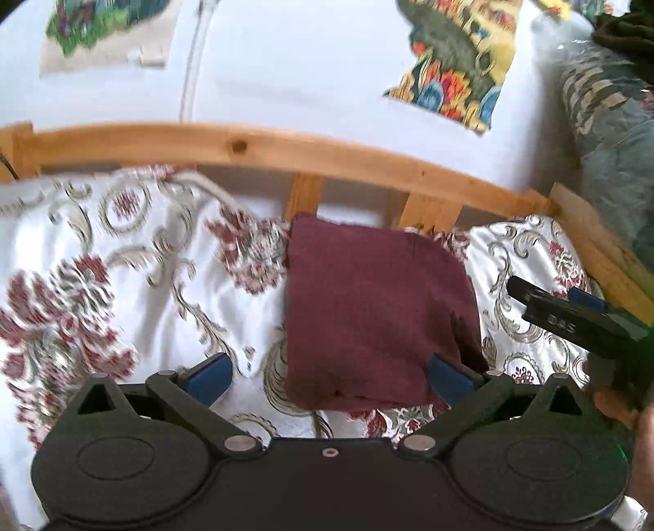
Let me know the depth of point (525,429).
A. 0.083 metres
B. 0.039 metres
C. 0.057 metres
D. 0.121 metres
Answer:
C
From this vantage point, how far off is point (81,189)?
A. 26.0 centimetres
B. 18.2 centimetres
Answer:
A
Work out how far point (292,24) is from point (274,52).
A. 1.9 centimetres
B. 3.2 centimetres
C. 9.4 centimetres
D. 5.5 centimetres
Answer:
D
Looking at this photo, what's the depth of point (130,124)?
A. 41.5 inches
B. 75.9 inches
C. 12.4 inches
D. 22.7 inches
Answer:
C
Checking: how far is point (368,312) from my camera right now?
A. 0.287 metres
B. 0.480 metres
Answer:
A
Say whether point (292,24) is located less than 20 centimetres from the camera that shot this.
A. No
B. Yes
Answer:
A
